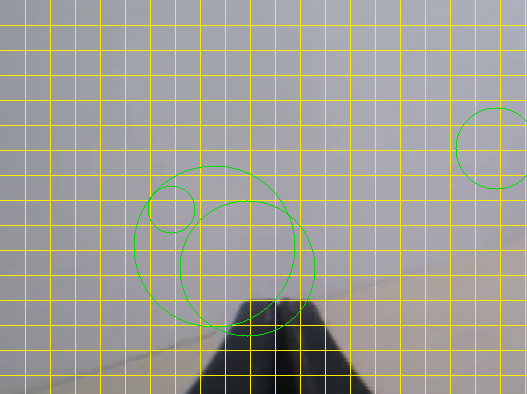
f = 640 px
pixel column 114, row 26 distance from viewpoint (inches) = 22
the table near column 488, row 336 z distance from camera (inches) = 28
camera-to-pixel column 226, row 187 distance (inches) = 27
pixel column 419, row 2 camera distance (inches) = 27
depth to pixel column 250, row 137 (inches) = 26
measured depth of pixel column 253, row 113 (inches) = 26
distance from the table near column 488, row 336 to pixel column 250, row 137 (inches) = 14
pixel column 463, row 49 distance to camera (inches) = 29
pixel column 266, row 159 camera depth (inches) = 27
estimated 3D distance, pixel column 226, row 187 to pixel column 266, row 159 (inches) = 2
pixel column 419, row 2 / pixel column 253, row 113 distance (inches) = 9
